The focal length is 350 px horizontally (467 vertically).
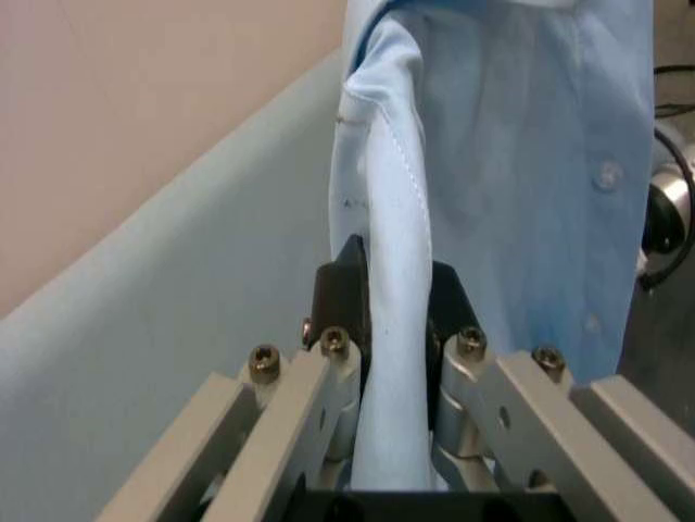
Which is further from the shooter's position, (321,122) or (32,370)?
(321,122)

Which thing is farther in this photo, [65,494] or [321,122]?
[321,122]

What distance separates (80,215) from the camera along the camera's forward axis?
0.537m

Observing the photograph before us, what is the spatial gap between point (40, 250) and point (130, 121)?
19.5 cm

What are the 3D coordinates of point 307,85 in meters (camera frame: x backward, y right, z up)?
(-0.727, -0.075, 0.274)

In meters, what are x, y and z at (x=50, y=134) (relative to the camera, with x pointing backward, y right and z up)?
(-0.495, -0.415, 0.136)

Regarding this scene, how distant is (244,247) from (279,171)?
127mm

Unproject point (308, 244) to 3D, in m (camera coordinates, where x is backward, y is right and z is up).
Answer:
(-0.729, -0.073, 0.029)

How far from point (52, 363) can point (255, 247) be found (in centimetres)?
30.5

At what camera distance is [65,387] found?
44.3 cm

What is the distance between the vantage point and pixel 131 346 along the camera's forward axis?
491mm

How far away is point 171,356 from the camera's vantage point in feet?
1.739

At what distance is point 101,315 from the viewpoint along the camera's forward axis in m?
0.467

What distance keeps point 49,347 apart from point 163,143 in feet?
0.990

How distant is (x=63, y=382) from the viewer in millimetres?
442

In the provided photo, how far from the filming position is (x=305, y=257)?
2.378ft

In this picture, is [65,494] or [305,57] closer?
[65,494]

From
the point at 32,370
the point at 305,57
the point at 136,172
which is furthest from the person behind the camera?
the point at 305,57

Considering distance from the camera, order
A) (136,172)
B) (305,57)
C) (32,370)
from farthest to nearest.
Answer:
(305,57) > (136,172) > (32,370)

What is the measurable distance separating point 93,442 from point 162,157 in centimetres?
35.2

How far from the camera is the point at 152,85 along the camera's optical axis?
1.935 feet

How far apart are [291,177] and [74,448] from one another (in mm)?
450

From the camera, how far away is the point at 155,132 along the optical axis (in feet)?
1.983
